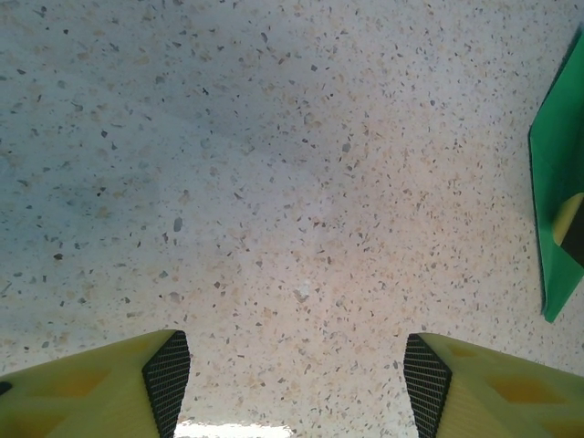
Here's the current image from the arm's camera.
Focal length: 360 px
How far is it, along the gripper's heading, from the fingertips to the green paper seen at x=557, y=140?
[1] 17.6 cm
[2] 26.9 cm
[1] 17.6 cm
To line the hand up with the green paper, how far left or right, and how far up or down?
[1] left by 17.8 cm; up by 1.0 cm
[2] right by 17.8 cm; up by 1.0 cm
[2] right by 17.8 cm; up by 1.0 cm
